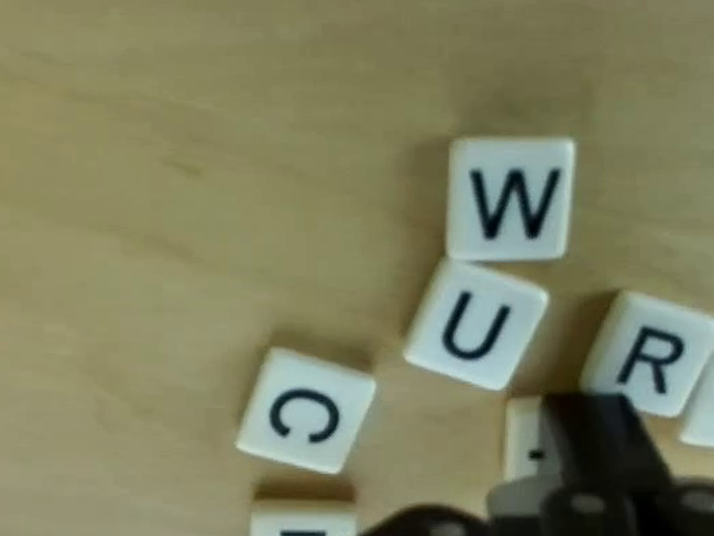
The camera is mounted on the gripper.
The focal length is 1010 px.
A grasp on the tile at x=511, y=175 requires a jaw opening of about 0.019 m.
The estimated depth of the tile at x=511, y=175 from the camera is 0.150 m.
